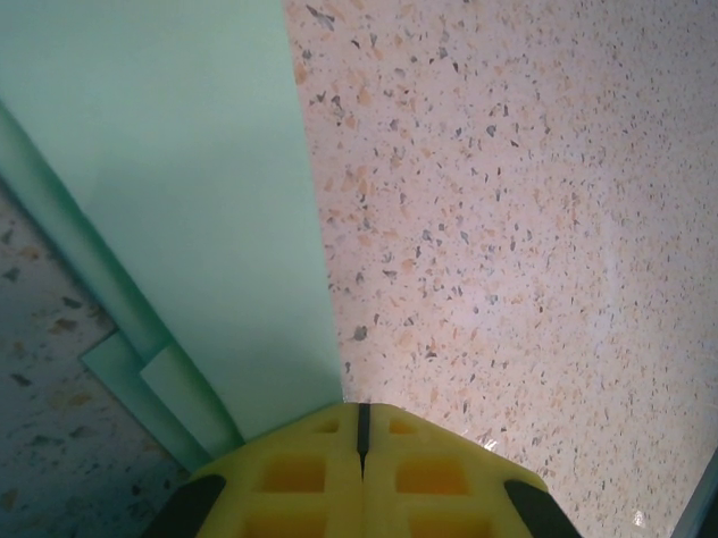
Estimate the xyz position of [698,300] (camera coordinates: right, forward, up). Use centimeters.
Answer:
(20.3, 26.2, -1.9)

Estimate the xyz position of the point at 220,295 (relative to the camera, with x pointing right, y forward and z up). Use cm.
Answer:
(-2.2, 7.1, -0.4)

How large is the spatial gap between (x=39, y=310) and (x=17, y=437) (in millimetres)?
18

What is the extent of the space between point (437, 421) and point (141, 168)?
92mm

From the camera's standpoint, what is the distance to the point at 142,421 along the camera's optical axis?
7.0 cm

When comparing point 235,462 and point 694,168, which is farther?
point 694,168

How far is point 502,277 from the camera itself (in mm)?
132

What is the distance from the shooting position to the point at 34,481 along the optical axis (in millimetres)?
62

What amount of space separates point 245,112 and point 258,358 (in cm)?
4.1

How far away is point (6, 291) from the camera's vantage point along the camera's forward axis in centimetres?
5.9

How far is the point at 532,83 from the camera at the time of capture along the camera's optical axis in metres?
0.138

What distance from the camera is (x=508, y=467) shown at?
0.065 metres

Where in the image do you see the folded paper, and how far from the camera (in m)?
(176, 166), 0.065 m

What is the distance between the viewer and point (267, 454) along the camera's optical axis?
69 millimetres

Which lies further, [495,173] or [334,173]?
[495,173]

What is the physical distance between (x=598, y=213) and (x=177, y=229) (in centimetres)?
16.1

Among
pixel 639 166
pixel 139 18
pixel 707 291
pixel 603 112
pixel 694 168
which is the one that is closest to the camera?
pixel 139 18

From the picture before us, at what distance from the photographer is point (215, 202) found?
69 mm
